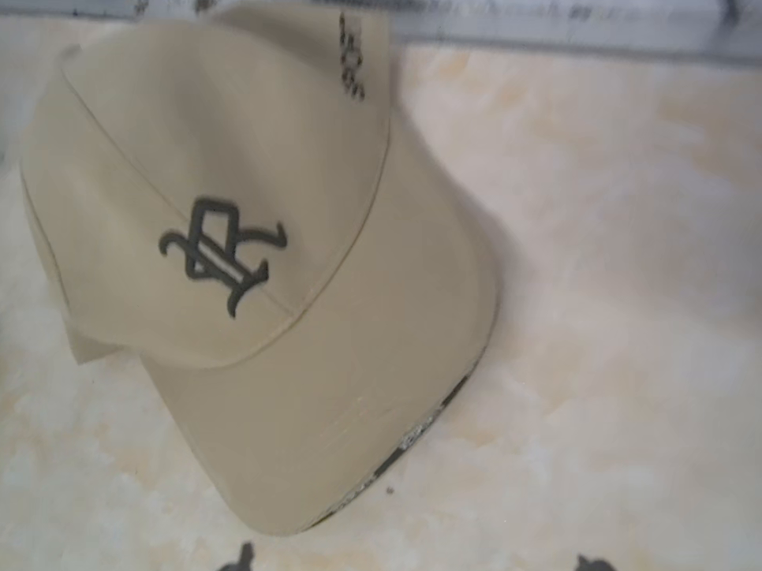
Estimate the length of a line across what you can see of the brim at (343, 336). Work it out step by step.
Physical size: about 16.6 cm
Edge pixels: (206, 469), (470, 214)
Size in pixels = sqrt((470 - 206)^2 + (469 - 214)^2) = 367 px
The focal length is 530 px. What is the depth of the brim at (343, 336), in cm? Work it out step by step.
Distance from the camera = focal length * physical size / size in pixels = 530 * 16.6 / 367 = 24.0 cm
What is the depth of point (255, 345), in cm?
23.7
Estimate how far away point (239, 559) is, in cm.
24.0
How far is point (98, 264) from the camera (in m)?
0.223
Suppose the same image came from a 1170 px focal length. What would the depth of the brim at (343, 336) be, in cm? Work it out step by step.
Distance from the camera = focal length * physical size / size in pixels = 1170 * 16.6 / 367 = 52.9 cm
